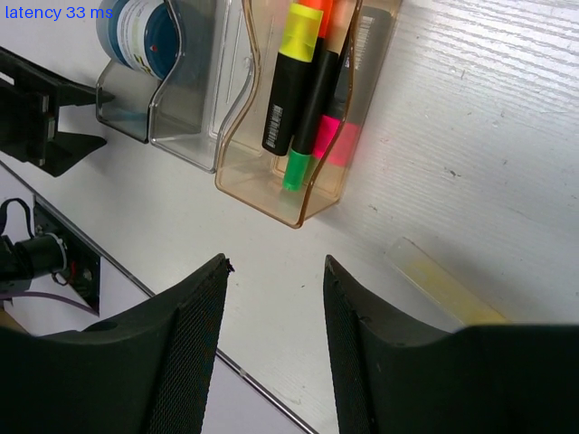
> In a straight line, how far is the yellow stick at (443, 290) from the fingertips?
15.7 centimeters
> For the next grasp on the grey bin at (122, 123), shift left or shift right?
left
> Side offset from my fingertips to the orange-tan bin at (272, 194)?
0.7 centimeters left
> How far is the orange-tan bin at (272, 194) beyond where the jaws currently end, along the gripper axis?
10.7 centimeters
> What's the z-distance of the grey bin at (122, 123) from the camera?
33.0 centimeters
